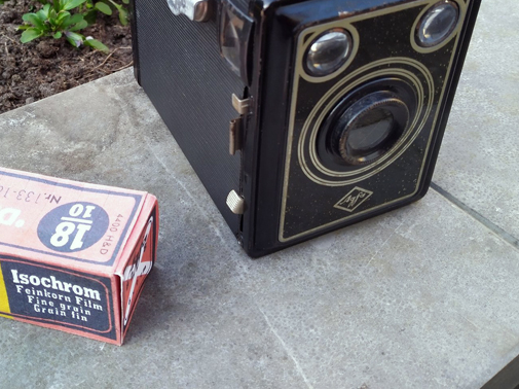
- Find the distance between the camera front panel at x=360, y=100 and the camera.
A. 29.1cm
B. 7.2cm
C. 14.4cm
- A. 29.1cm
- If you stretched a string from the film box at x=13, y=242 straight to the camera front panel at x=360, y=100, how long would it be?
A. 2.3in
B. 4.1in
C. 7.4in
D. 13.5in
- B. 4.1in
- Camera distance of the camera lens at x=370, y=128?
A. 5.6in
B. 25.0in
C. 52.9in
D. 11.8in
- D. 11.8in
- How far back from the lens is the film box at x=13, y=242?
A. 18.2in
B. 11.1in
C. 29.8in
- B. 11.1in
